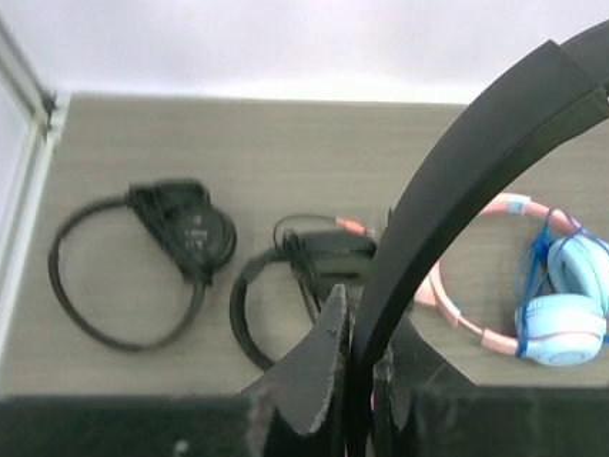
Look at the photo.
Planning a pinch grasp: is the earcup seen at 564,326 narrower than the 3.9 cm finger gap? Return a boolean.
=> False
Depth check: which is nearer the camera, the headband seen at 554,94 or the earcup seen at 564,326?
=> headband
